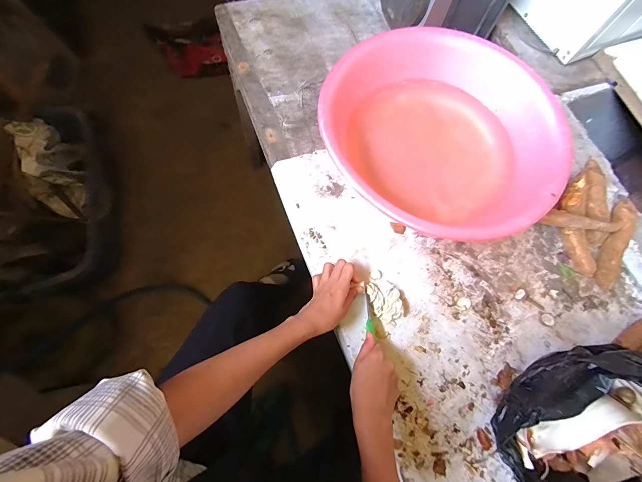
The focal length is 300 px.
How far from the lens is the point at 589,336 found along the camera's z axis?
1.687 ft

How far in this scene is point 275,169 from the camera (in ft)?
1.916

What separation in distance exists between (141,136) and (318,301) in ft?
4.017

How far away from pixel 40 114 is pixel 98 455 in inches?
50.94

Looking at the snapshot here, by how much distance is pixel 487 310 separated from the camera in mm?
516

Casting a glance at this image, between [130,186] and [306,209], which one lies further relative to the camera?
[130,186]

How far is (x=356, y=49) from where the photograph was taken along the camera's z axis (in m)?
0.543

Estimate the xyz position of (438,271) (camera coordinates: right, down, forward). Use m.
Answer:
(0.208, 0.055, 0.531)

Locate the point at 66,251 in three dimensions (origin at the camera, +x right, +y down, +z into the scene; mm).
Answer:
(-838, 34, 987)

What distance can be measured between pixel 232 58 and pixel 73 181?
2.140ft

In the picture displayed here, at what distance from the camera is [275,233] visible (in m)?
1.142

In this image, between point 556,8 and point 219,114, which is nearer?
point 556,8

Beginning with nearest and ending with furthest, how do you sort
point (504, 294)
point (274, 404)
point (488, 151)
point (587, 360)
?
point (587, 360), point (504, 294), point (488, 151), point (274, 404)

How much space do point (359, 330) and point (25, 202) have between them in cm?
119.8

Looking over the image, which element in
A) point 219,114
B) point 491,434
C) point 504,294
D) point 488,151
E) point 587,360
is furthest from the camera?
point 219,114

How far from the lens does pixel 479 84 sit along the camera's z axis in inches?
23.39

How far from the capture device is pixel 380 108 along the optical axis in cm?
60.8

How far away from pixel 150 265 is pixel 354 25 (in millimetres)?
1041

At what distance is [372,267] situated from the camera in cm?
52.3

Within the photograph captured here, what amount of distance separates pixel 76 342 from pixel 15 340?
0.128 meters

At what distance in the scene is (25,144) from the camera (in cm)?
82.8

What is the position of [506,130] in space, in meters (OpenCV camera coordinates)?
(0.364, -0.218, 0.589)

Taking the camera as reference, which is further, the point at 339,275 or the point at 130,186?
the point at 130,186
